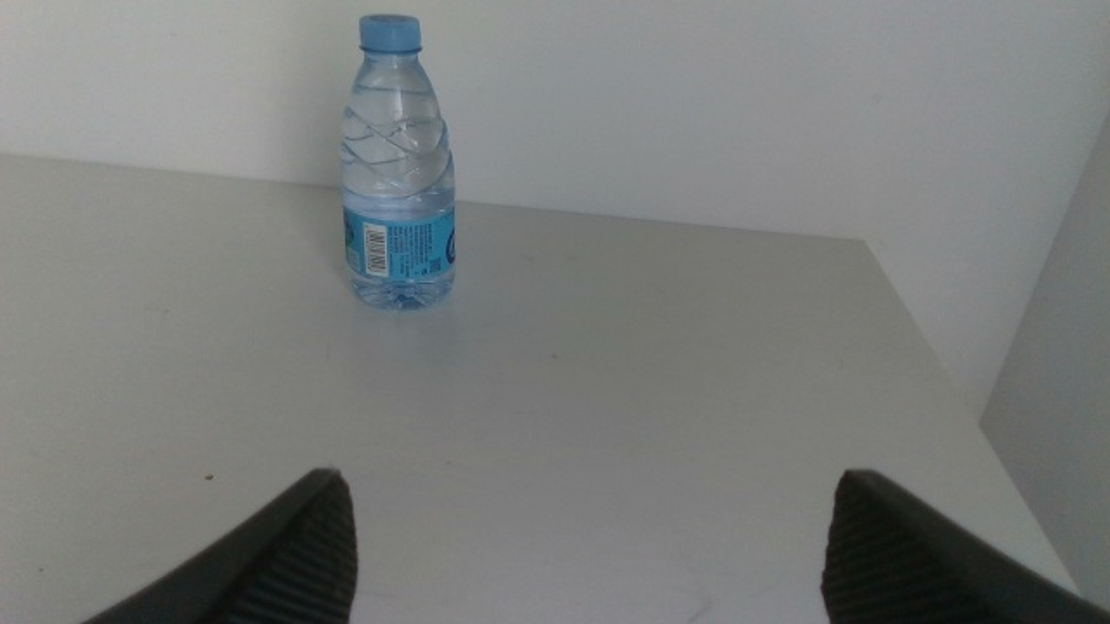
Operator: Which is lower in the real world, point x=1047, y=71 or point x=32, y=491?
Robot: point x=32, y=491
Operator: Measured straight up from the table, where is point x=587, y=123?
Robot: about 0.081 metres
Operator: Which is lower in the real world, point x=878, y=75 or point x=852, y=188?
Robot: point x=852, y=188
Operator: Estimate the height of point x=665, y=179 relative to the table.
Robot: about 0.041 metres
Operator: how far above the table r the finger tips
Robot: about 0.157 metres
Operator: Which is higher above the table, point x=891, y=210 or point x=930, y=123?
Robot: point x=930, y=123
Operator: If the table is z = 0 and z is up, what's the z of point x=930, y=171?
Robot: about 0.068 metres
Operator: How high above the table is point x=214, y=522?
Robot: about 0.000 metres
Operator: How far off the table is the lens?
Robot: about 0.241 metres
